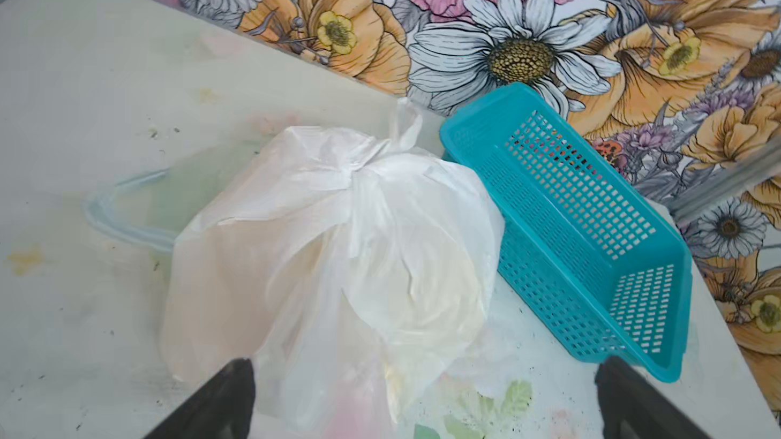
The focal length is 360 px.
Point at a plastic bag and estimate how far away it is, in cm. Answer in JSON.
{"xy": [334, 265], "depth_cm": 23.8}
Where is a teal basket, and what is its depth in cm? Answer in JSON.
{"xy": [595, 259], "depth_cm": 58.3}
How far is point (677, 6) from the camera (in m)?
0.52
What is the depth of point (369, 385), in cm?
26.4
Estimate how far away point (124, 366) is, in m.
0.26
